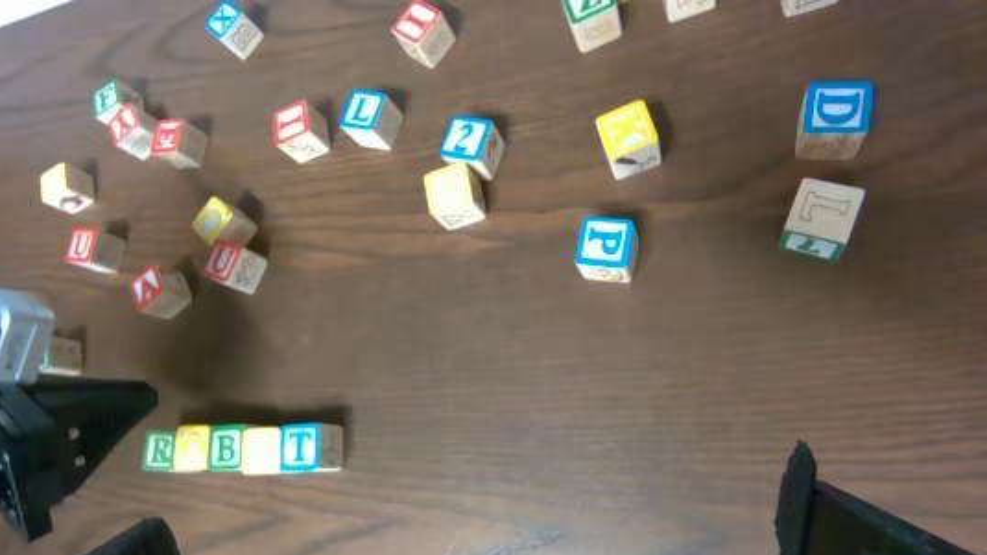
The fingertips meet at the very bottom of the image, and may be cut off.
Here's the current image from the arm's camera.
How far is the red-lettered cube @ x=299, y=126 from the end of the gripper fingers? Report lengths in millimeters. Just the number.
415
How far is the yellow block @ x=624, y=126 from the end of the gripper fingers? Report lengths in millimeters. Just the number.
316
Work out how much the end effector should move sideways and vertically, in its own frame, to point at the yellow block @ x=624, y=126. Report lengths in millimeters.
right: 92, then up: 34
